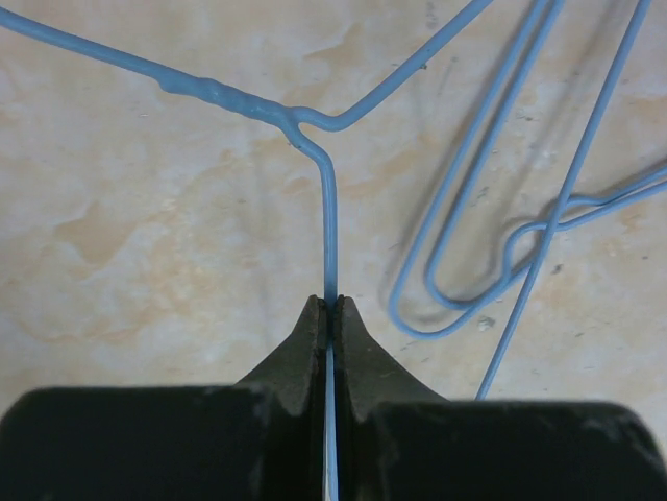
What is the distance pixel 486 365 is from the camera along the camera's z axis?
23.3 centimetres

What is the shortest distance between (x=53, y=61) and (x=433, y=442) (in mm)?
241

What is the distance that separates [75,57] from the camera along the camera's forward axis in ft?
0.67

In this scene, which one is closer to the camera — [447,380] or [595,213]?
[595,213]

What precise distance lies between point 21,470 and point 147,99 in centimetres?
20.6

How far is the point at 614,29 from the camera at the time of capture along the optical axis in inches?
7.54

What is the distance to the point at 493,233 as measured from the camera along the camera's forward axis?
8.48 inches

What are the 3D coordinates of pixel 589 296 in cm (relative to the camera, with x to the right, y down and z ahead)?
(12.6, 2.3, 22.1)

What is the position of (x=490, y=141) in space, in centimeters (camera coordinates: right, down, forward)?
(7.1, -4.9, 20.4)

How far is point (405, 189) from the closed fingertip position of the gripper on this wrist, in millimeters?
86

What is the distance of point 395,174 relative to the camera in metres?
0.21

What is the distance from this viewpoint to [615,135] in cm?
20.2

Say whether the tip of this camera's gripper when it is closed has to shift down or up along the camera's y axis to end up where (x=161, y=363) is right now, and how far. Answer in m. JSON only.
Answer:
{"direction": "down", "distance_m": 0.041}

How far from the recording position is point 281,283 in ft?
0.74

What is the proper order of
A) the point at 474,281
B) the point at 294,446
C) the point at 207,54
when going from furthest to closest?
the point at 474,281, the point at 207,54, the point at 294,446

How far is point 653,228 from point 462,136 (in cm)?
10.2

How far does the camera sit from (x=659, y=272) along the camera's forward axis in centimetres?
21.7

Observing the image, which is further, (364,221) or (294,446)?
(364,221)

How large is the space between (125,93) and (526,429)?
0.22 meters

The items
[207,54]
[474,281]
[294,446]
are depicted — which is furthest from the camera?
[474,281]

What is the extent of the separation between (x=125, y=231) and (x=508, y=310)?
195mm

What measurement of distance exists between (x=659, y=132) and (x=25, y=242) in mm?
309

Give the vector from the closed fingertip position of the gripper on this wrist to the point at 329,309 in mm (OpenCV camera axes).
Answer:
(-1, -2, -19)

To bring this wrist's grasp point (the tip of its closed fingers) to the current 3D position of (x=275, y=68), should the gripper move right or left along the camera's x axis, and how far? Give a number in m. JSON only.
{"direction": "left", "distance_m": 0.026}

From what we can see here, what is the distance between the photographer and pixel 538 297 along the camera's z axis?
22.3 centimetres

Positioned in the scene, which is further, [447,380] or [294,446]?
[447,380]

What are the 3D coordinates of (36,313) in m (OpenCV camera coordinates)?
(-0.157, 0.033, 0.236)
